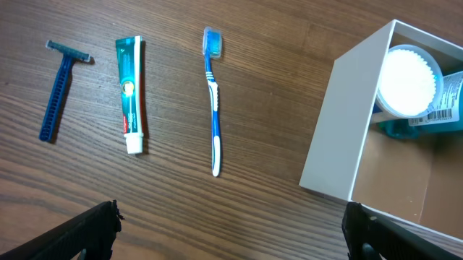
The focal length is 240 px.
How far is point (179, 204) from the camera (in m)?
0.283
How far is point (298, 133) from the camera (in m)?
0.310
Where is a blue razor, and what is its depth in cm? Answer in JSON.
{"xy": [57, 89], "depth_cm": 27.5}
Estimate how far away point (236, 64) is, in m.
0.309
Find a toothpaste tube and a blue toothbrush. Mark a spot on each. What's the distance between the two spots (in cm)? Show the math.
Toothpaste tube: at (131, 94), depth: about 27.3 cm
Blue toothbrush: at (213, 102), depth: about 29.0 cm
Gap across the image: about 9.5 cm
Depth gap = 29.0 - 27.3 = 1.7 cm
Distance = sqrt(gap across the image^2 + depth gap^2) = sqrt(9.5^2 + 1.7^2) = 9.7 cm
